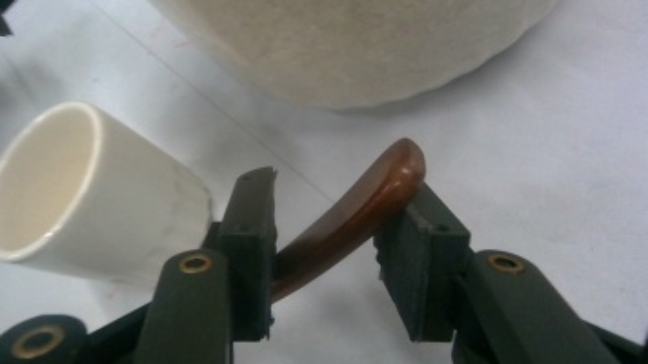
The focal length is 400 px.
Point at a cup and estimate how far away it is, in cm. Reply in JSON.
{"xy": [97, 206], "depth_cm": 13.2}
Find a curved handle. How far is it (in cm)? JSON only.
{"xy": [372, 201], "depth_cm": 8.5}
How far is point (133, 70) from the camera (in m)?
0.28
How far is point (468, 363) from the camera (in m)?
0.07
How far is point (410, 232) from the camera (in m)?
0.08
